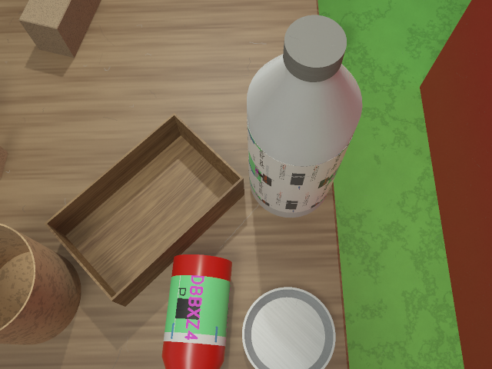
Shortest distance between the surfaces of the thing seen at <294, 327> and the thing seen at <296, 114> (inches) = 2.3 inches
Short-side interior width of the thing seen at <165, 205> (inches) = 3.0 inches
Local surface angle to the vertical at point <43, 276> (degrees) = 0 deg
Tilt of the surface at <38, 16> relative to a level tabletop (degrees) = 0 deg
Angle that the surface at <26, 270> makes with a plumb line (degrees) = 90 deg
